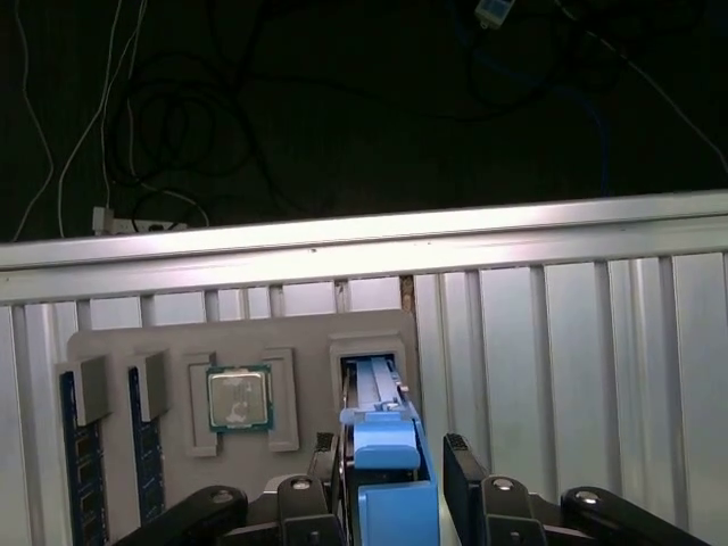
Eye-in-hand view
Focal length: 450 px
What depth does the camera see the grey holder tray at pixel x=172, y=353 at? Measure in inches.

10.4 inches.

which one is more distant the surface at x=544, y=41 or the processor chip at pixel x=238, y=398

The surface at x=544, y=41.

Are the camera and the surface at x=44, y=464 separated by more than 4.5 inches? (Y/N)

Y.

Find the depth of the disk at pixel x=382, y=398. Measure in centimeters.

16.1 centimeters.

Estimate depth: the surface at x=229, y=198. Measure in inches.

43.4 inches.

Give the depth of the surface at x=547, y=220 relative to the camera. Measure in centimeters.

27.2 centimeters.

